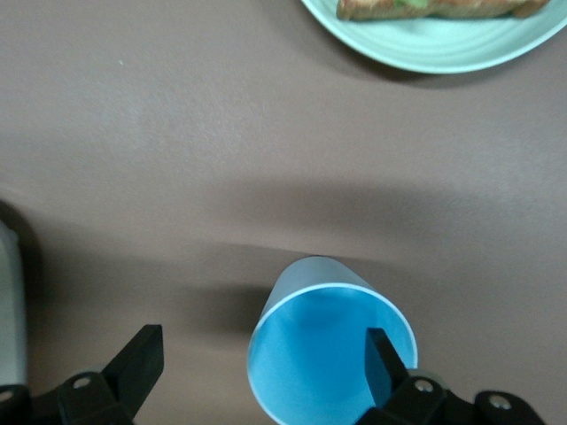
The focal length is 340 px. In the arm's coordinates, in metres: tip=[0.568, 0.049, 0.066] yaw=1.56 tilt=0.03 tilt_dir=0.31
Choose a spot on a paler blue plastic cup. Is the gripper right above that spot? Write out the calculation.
Paler blue plastic cup: pixel (306, 351)
Going straight down, the gripper lands at: (265, 339)
Gap right in the picture ≈ 0.022 m
Gap up in the picture ≈ -0.029 m
Picture right, in the arm's axes = (cos(yaw), sin(yaw)) = (cos(1.56), sin(1.56)) = (0.011, 1.000)
Picture up, in the arm's axes = (-sin(yaw), cos(yaw)) = (-1.000, 0.011)
Move = gap right × picture right + gap up × picture up = 0.022 × (0.011, 1.000) + (-0.029) × (-1.000, 0.011) = (0.029, 0.022) m
Target = tip + move = (0.568, 0.049) + (0.029, 0.022) = (0.597, 0.071) m
Length of the move = √(0.029² + 0.022²) = 0.036 m
Lined up (within 0.02 m)? 0.036 ≥ 0.02, so no
